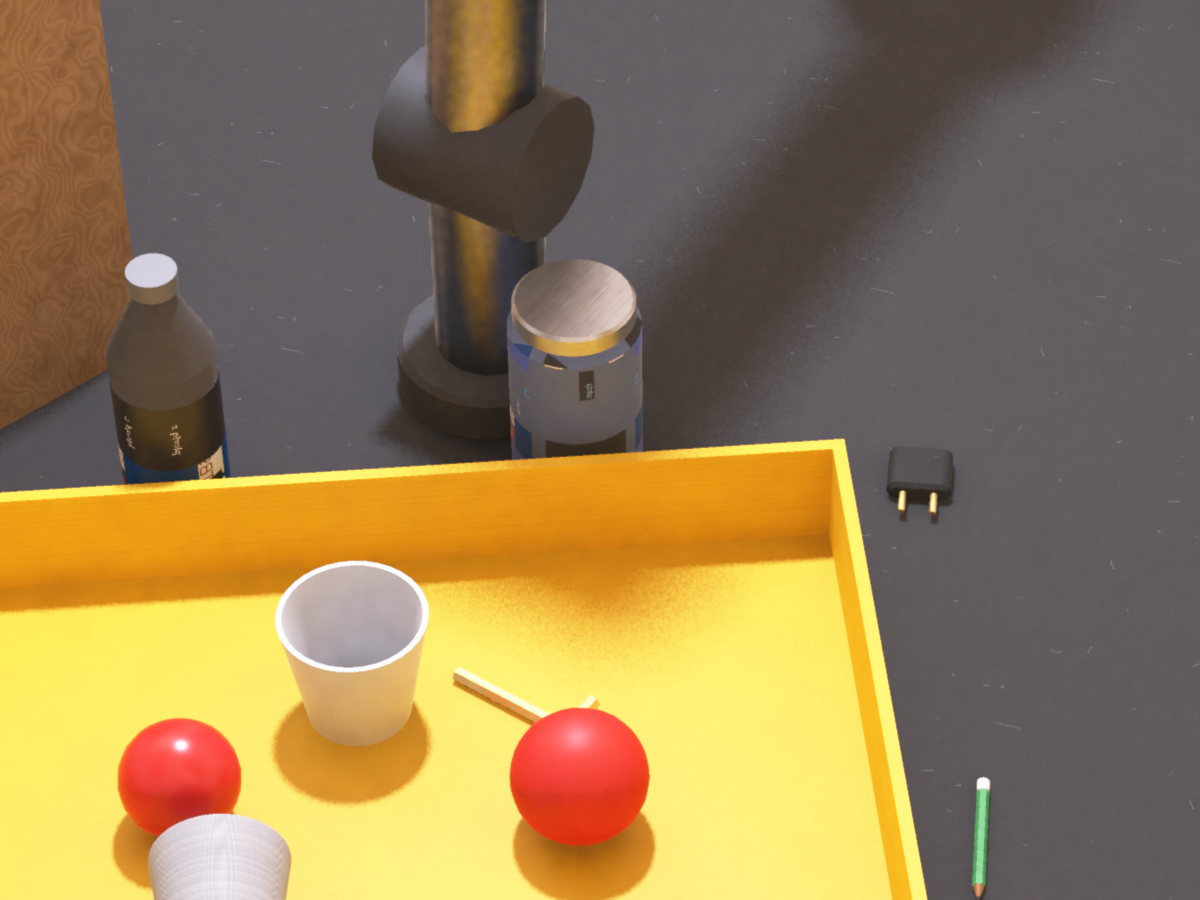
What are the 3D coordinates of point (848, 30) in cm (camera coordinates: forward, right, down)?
(268.2, 17.5, -29.5)

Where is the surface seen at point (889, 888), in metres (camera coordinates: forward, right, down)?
(2.117, 0.161, 0.244)

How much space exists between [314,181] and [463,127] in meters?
0.34

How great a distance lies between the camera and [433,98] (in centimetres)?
224.8

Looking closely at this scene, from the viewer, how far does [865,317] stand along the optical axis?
2.46 metres

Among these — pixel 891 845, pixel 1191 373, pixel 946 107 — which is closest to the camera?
pixel 891 845

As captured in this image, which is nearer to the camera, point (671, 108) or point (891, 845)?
point (891, 845)

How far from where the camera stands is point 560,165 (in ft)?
7.48

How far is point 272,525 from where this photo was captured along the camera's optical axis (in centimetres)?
227.5

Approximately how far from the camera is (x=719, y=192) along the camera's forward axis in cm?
255.6

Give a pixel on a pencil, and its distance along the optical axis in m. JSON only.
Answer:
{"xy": [980, 836], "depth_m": 2.138}

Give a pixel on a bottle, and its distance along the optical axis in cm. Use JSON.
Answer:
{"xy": [165, 382], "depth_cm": 221.9}

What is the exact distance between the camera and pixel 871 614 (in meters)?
2.17

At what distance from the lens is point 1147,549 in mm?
2309

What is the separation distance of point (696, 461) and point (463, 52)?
279mm

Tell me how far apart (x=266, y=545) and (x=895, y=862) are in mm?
447

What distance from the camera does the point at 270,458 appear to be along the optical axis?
2376 mm

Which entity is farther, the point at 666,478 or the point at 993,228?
the point at 993,228

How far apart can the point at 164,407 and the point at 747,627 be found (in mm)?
368
